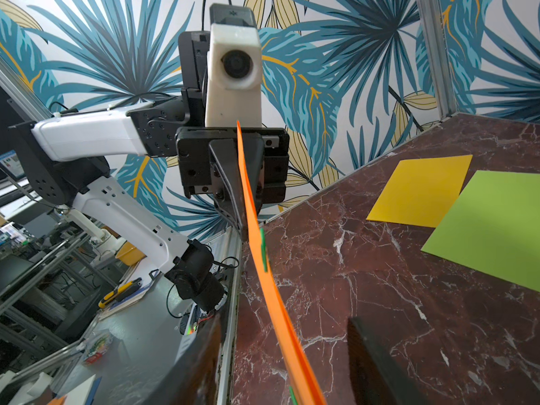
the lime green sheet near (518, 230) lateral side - Right.
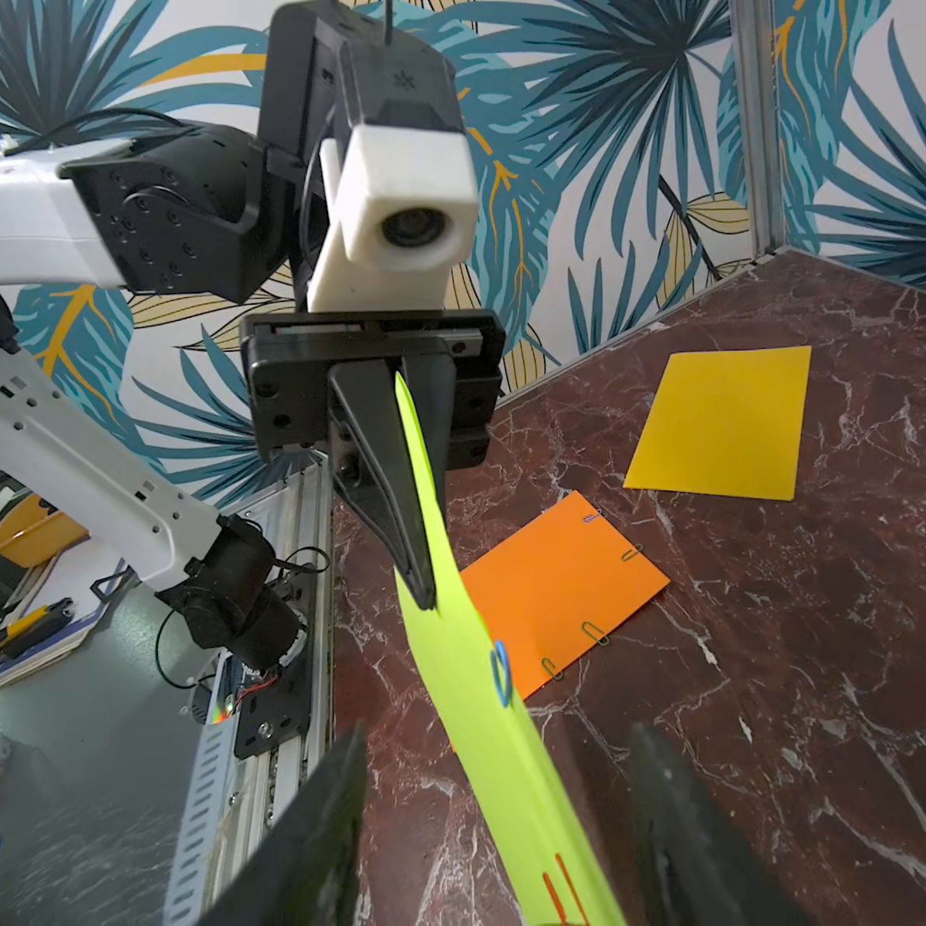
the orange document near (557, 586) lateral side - Right.
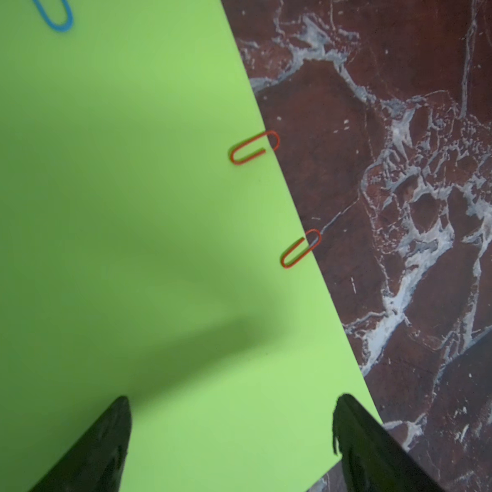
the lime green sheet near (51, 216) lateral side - Left.
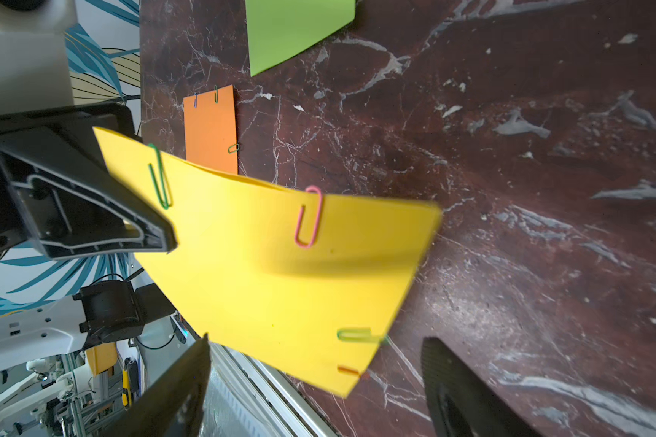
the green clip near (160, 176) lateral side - Left.
